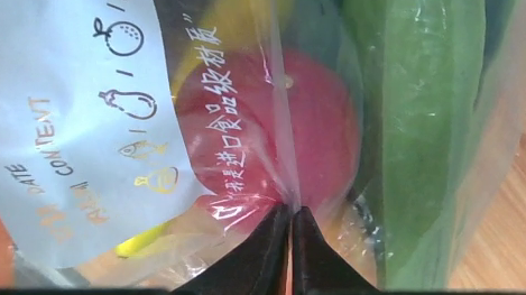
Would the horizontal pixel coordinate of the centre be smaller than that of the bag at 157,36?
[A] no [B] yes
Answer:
A
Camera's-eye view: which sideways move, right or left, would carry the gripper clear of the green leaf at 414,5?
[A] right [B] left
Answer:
B
